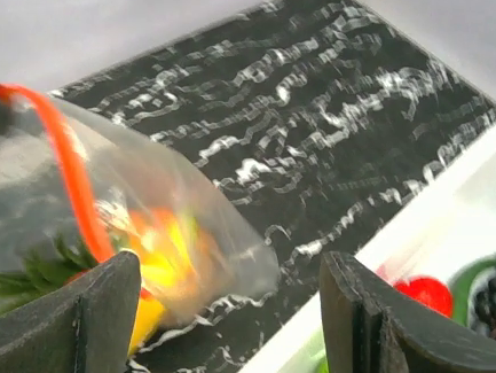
Q: Where along the depth axis is the red chili @ (435,290), counting from the camera? Reply in plain English.
A: The depth of the red chili @ (435,290) is 45.6cm.
Q: Left or right of the claw is the red chili @ (435,290)? Reply in plain English.
A: Compared with the jaws, the red chili @ (435,290) is off to the right.
